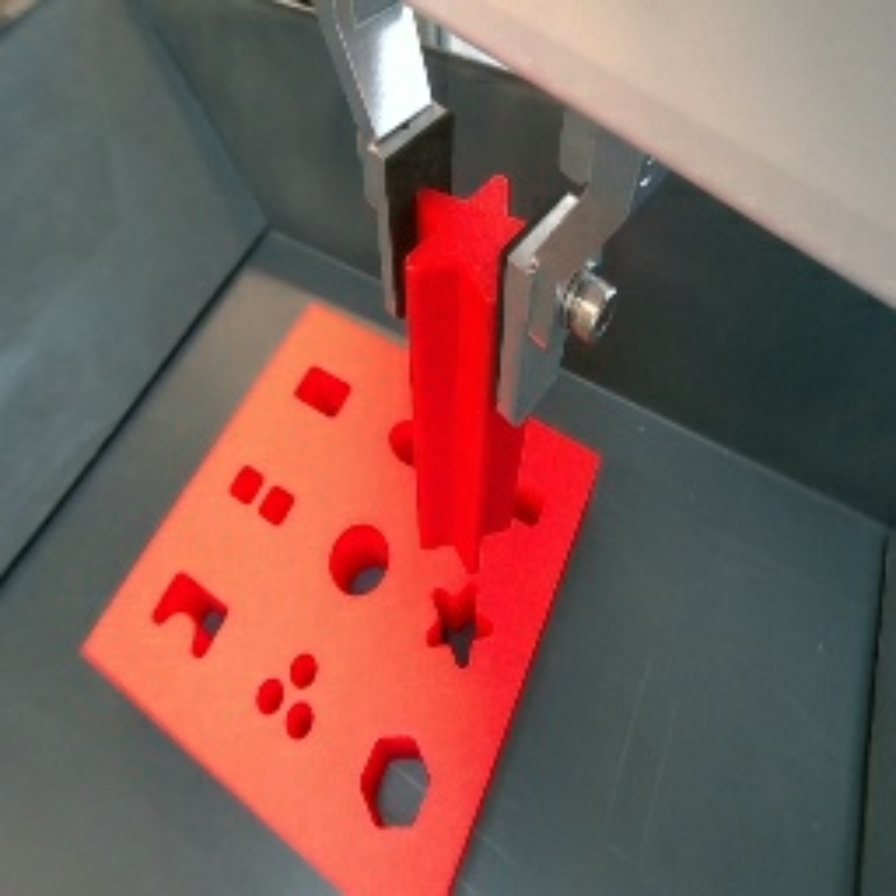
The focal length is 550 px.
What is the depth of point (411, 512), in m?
0.336
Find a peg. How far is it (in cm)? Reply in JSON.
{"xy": [467, 369], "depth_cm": 13.7}
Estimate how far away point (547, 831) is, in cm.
30.5
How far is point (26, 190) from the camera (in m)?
0.389
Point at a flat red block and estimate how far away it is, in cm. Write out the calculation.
Pixel: (211, 561)
Edge pixels: (175, 505), (516, 700)
Size in pixels = √((516 - 175)² + (700 - 505)²) = 393 px
Actual size ≈ 22.7 cm
Depth = focal length · actual size / size in pixels = 550 · 22.7 / 393 = 31.8 cm
